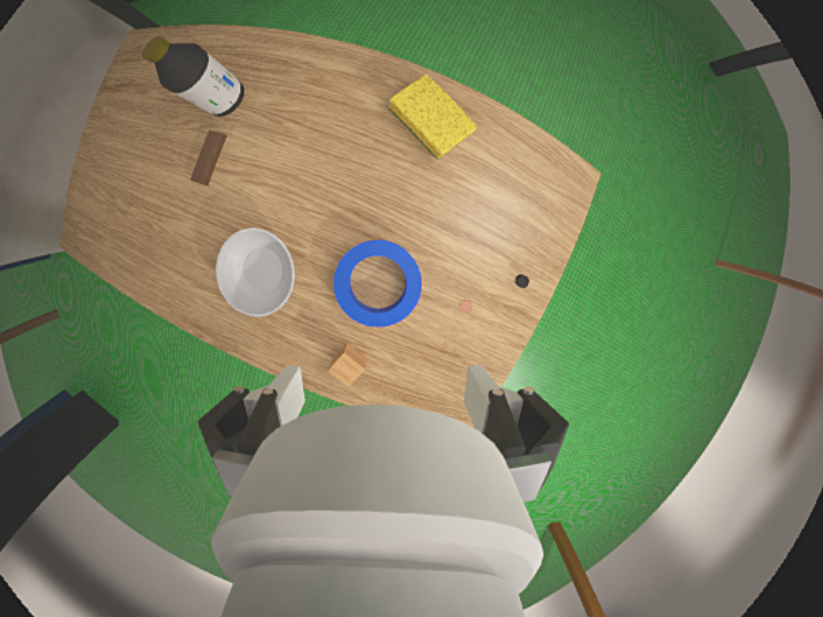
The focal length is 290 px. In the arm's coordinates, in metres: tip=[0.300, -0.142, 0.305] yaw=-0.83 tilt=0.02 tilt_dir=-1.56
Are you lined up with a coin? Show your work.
Coin: at (466, 306)
Spot straight below the gripper: (384, 285)
Gap right in the picture ≈ 0.117 m
Gap up in the picture ≈ -0.031 m
Picture right, in the arm's axes = (cos(yaw), sin(yaw)) = (cos(-0.83), sin(-0.83)) = (0.675, -0.738)
Picture up, in the arm's axes = (-sin(yaw), cos(yaw)) = (0.738, 0.675)
Move = gap right × picture right + gap up × picture up = 0.117 × (0.675, -0.738) + (-0.031) × (0.738, 0.675) = (0.056, -0.107) m
Target = tip + move = (0.300, -0.142) + (0.056, -0.107) = (0.356, -0.249) m
Length of the move = √(0.056² + (-0.107)²) = 0.121 m
Lined up (within 0.02 m)? 0.121 ≥ 0.02, so no
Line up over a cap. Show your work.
Cap: at (522, 280)
Spot straight below the gripper: (384, 285)
Gap right in the picture ≈ 0.198 m
Gap up in the picture ≈ 0.010 m
Picture right, in the arm's axes = (cos(yaw), sin(yaw)) = (cos(-0.83), sin(-0.83)) = (0.675, -0.738)
Picture up, in the arm's axes = (-sin(yaw), cos(yaw)) = (0.738, 0.675)
Move = gap right × picture right + gap up × picture up = 0.198 × (0.675, -0.738) + 0.010 × (0.738, 0.675) = (0.141, -0.139) m
Target = tip + move = (0.300, -0.142) + (0.141, -0.139) = (0.441, -0.281) m
Length of the move = √(0.141² + (-0.139)²) = 0.198 m
Lined up before the move (within 0.02 m)? 0.198 ≥ 0.02, so no
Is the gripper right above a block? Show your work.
Block: at (348, 365)
Spot straight below the gripper: (384, 285)
Gap right in the picture ≈ -0.050 m
Gap up in the picture ≈ -0.102 m
Picture right, in the arm's axes = (cos(yaw), sin(yaw)) = (cos(-0.83), sin(-0.83)) = (0.675, -0.738)
Picture up, in the arm's axes = (-sin(yaw), cos(yaw)) = (0.738, 0.675)
Move = gap right × picture right + gap up × picture up = -0.050 × (0.675, -0.738) + (-0.102) × (0.738, 0.675) = (-0.109, -0.032) m
Target = tip + move = (0.300, -0.142) + (-0.109, -0.032) = (0.191, -0.174) m
Length of the move = √((-0.109)² + (-0.032)²) = 0.114 m
Lined up (within 0.02 m)? 0.114 ≥ 0.02, so no
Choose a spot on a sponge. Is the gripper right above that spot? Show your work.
Sponge: at (431, 116)
Spot straight below the gripper: (384, 285)
Gap right in the picture ≈ 0.061 m
Gap up in the picture ≈ 0.224 m
Picture right, in the arm's axes = (cos(yaw), sin(yaw)) = (cos(-0.83), sin(-0.83)) = (0.675, -0.738)
Picture up, in the arm's axes = (-sin(yaw), cos(yaw)) = (0.738, 0.675)
Move = gap right × picture right + gap up × picture up = 0.061 × (0.675, -0.738) + 0.224 × (0.738, 0.675) = (0.206, 0.106) m
Target = tip + move = (0.300, -0.142) + (0.206, 0.106) = (0.506, -0.036) m
Length of the move = √(0.206² + 0.106²) = 0.232 m
Lined up (within 0.02 m)? 0.232 ≥ 0.02, so no
